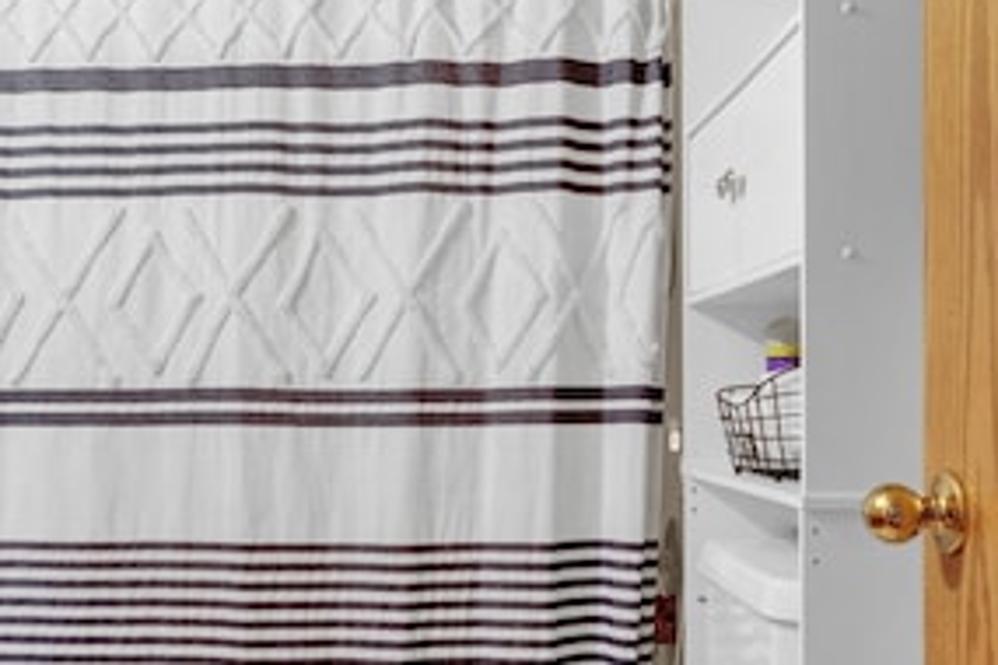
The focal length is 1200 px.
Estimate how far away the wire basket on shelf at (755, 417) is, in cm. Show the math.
Edge pixels: (793, 368), (792, 480)
Actual span ≈ 14.9 cm
Apparent span = √((793 − 792)² + (480 − 368)²) = 112 px
Depth = focal length × actual span ÷ apparent span = 1200 × 14.9 ÷ 112 = 159.6 cm
